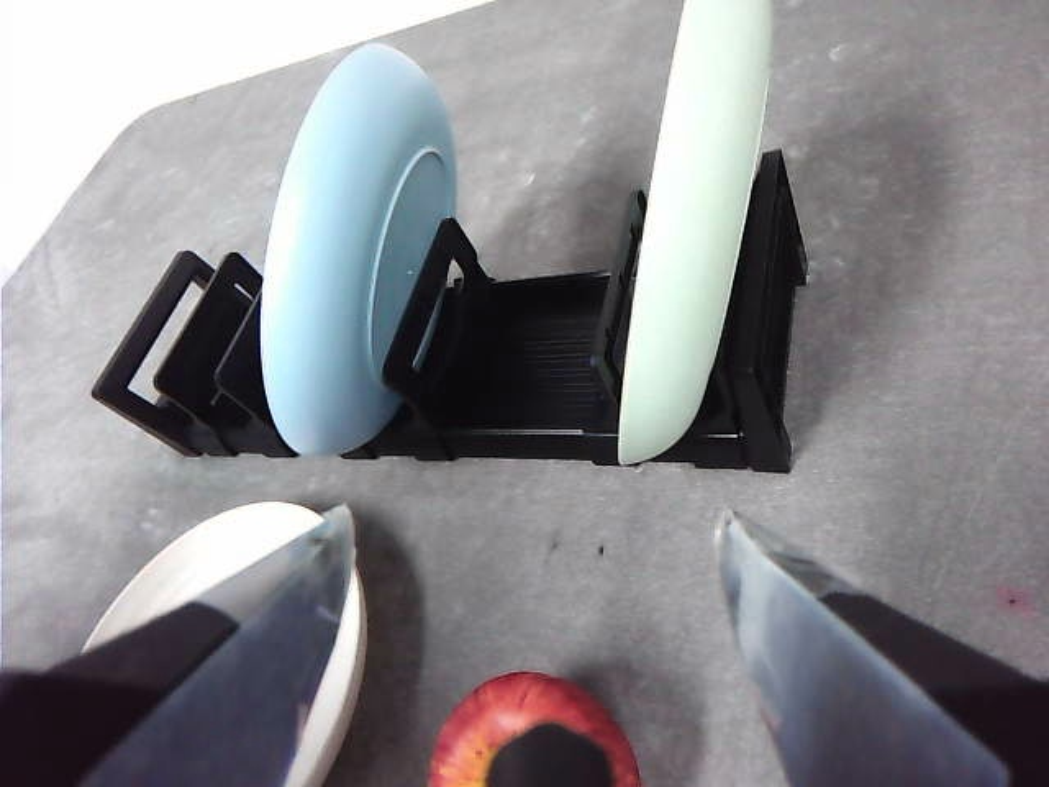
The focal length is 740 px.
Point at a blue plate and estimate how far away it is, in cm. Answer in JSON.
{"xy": [366, 195], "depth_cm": 29.1}
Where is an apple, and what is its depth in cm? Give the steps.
Location: (526, 728)
Edges: (443, 729), (618, 729)
Size in the image = 618 - 443 = 175 px
Real size ~ 6.1 cm
Distance from the camera = focal length * real size / size in the image = 740 * 6.1 / 175 = 25.8 cm
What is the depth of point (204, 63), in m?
0.853
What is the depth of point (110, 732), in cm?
6.7
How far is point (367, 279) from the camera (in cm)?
30.4
